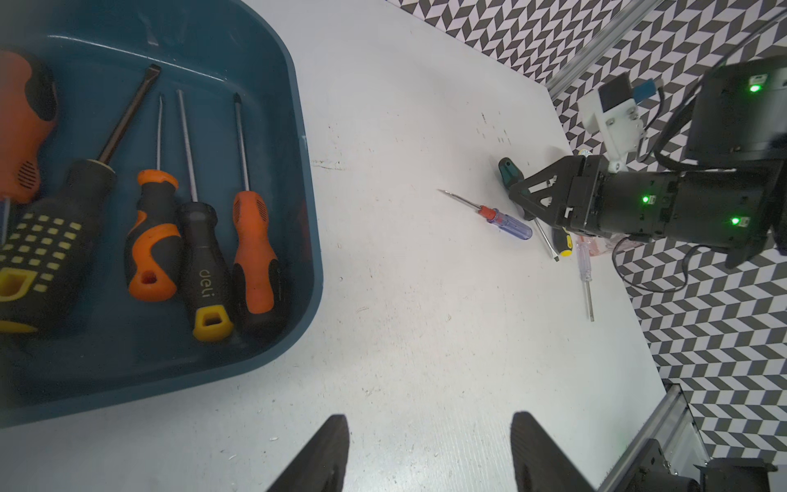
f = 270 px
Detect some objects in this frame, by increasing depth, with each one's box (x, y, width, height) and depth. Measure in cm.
1. dark blue plastic tray: [0, 0, 322, 426], 15.9 cm
2. orange black screwdriver: [124, 94, 58, 208], 16.3 cm
3. black yellow screwdriver: [177, 89, 57, 253], 17.1 cm
4. orange black screwdriver: [233, 93, 53, 249], 18.3 cm
5. clear handle screwdriver: [439, 189, 93, 51], 41.0 cm
6. clear handle screwdriver: [577, 237, 17, 85], 52.7 cm

